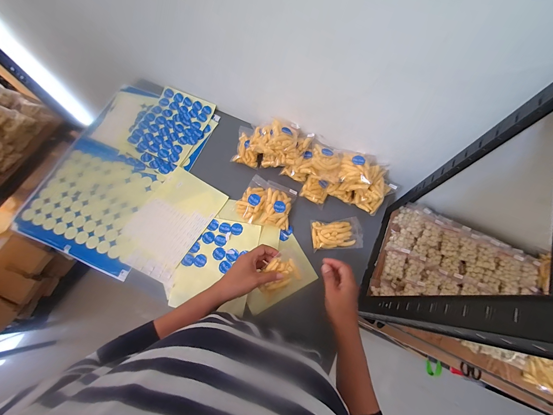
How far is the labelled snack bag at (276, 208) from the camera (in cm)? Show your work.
Opposite edges: (283, 186), (272, 225)
Actual span ≈ 9.7 cm
Span in pixels = sqrt((283 - 272)^2 + (225 - 186)^2) = 41 px
Focal length ≈ 240 px
Depth = focal length * actual span / span in pixels = 240 * 9.7 / 41 = 56.8 cm
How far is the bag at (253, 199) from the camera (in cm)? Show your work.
Opposite edges: (262, 179), (238, 214)
Actual span ≈ 10.4 cm
Span in pixels = sqrt((262 - 238)^2 + (214 - 179)^2) = 42 px
Depth = focal length * actual span / span in pixels = 240 * 10.4 / 42 = 59.4 cm
